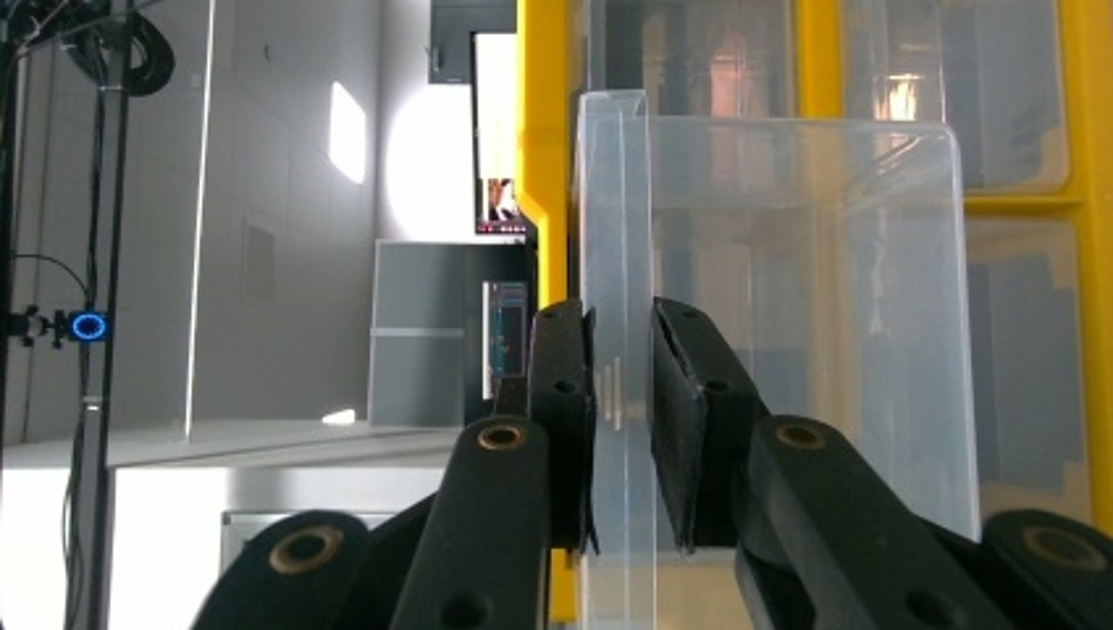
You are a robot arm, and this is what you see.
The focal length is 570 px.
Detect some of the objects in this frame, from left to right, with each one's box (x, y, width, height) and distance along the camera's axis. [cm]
camera with blue light: [66, 310, 44, 34]; 126.1 cm
black metal stand: [74, 0, 60, 630]; 131.3 cm
gray partition panel: [370, 333, 95, 95]; 184.7 cm
gray partition panel: [373, 242, 92, 86]; 187.5 cm

